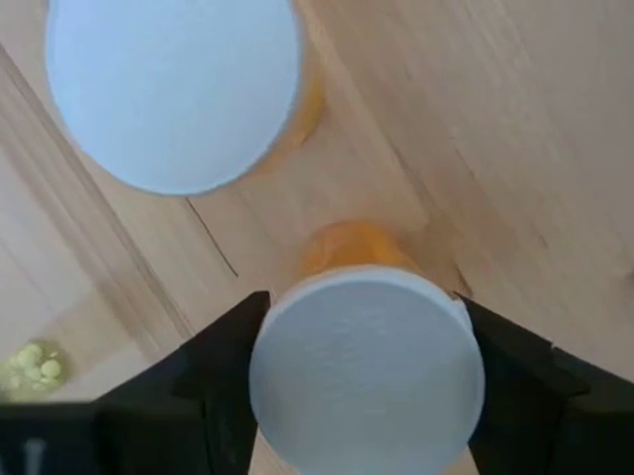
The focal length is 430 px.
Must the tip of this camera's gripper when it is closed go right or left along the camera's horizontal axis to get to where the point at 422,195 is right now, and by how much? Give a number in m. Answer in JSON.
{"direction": "right", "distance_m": 0.022}

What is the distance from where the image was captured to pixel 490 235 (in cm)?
13.7

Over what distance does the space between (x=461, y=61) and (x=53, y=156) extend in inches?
5.51

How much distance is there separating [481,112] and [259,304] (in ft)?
0.290

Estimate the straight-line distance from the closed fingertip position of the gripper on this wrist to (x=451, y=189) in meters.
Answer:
0.053

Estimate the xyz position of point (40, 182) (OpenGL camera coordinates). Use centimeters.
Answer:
(-9.9, 2.0, -15.5)

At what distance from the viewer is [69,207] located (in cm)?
15.5

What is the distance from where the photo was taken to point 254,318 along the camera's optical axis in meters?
0.086

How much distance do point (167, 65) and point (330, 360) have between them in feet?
0.196

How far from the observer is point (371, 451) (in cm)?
8.3

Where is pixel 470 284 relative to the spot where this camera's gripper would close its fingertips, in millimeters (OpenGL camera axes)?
(39, 3, -33)

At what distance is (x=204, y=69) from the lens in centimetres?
7.1

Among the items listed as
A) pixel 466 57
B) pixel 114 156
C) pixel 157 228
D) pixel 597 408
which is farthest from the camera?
pixel 157 228

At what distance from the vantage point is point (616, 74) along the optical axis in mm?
122

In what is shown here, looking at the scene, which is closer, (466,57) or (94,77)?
(94,77)

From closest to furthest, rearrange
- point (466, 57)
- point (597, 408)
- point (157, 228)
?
point (597, 408)
point (466, 57)
point (157, 228)

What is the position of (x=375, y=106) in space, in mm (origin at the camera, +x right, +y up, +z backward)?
(18, 41, -133)

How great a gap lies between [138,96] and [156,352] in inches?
4.66

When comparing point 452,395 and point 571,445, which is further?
point 452,395

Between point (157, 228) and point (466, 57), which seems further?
point (157, 228)

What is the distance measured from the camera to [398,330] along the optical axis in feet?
0.259

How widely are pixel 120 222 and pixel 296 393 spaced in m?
0.104

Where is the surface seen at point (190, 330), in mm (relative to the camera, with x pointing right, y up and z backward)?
(-47, -35, -161)

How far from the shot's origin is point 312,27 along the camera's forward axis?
130mm

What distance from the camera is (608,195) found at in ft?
0.425

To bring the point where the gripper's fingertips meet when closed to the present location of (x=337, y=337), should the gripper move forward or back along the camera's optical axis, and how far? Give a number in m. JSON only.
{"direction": "back", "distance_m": 0.029}
